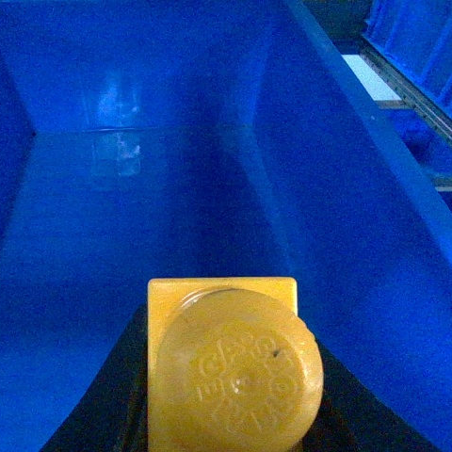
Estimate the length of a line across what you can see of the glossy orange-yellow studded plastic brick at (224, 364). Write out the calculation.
Actual size ≈ 3.2 cm
Edge pixels: (147, 364), (322, 364)
Size in the image = 322 − 147 = 175 px
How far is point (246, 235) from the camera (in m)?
0.400
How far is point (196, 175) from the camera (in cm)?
45.7
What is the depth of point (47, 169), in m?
0.469
